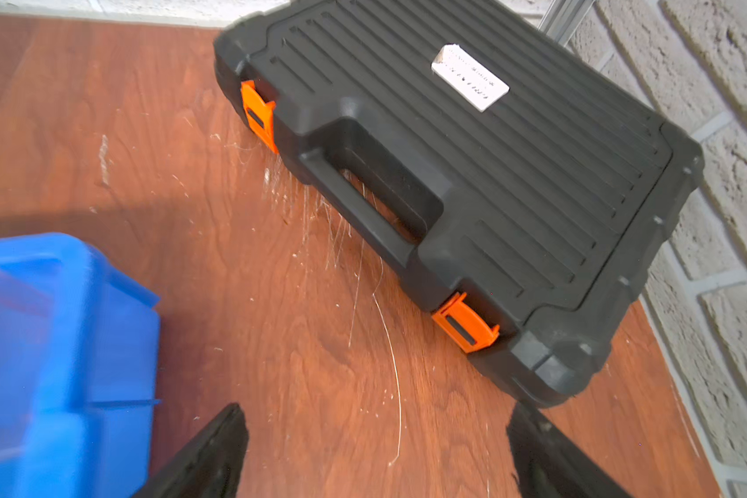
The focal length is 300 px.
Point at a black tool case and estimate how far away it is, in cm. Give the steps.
Position in the image: (474, 173)
Endpoints: (244, 18), (640, 293)
Size in pixels = sqrt((640 - 244)^2 + (293 - 18)^2) = 482 px
Actual size ≈ 35.7 cm
Depth = focal length * actual size / size in pixels = 300 * 35.7 / 482 = 22.2 cm
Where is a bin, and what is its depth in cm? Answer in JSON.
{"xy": [61, 357], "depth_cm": 12.4}
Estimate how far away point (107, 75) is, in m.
0.309
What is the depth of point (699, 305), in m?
0.283
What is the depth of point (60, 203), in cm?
25.1
